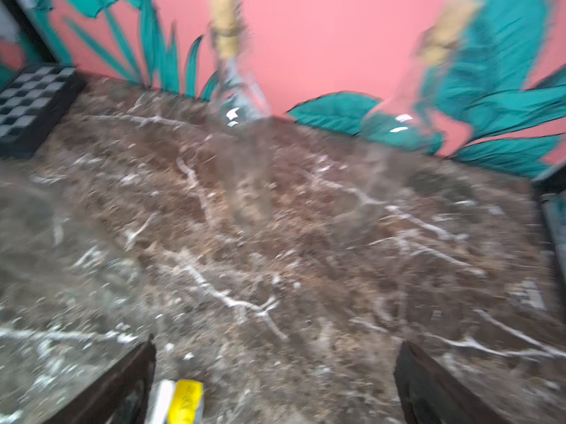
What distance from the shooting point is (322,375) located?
0.943ft

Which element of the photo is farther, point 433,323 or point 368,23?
point 368,23

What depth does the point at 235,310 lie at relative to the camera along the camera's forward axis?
0.32m

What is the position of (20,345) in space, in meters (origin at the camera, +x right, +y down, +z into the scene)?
(-0.335, 0.159, 0.286)

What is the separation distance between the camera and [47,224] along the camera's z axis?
375 millimetres

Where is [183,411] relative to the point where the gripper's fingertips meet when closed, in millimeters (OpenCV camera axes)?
(-103, 144, 148)

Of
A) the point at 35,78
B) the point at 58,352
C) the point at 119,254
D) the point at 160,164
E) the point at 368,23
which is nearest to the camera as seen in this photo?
the point at 58,352

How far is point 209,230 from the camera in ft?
1.26

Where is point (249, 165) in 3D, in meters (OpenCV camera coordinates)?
(-0.037, -0.046, 0.257)

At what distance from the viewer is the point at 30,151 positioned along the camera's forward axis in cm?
44.0

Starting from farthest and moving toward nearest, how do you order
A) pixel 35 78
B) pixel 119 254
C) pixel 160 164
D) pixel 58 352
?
pixel 35 78 > pixel 160 164 > pixel 119 254 > pixel 58 352

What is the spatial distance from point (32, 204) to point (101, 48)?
15.51 inches

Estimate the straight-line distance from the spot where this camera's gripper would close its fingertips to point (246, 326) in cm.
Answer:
23.9

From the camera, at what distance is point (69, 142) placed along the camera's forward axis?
476 millimetres

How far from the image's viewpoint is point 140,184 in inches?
16.76

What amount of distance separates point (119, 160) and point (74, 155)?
0.312 feet

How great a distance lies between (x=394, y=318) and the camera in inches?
12.84

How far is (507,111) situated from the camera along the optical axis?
43.7cm

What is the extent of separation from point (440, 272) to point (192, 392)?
0.37 m

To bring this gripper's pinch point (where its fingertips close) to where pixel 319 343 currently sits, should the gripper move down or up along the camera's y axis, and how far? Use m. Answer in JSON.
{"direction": "down", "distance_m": 0.106}

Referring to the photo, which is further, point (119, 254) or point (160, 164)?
point (160, 164)

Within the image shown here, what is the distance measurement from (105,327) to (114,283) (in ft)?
0.18

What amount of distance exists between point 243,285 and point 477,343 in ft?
1.04

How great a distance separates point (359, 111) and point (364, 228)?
276mm

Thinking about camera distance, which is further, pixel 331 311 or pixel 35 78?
pixel 35 78

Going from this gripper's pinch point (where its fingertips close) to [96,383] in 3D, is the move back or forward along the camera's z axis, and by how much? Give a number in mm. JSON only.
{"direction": "back", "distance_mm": 28}

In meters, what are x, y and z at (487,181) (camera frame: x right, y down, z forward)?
(0.383, -0.053, 0.463)
